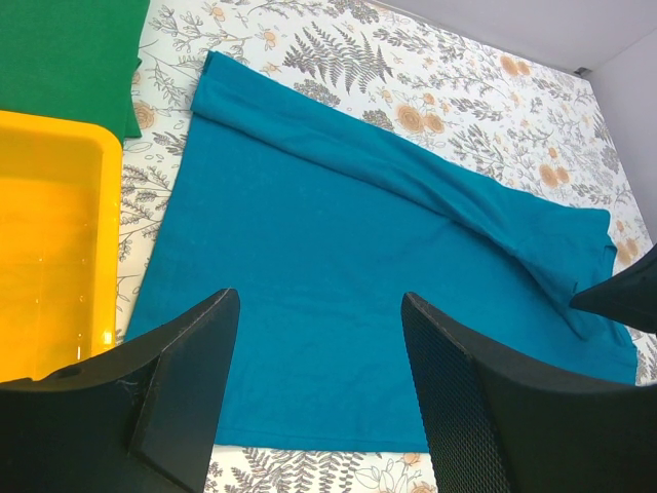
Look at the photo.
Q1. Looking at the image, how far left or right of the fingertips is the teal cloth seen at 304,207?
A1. Around 1.5 cm left.

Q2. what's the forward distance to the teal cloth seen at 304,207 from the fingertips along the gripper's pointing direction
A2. About 19.6 cm.

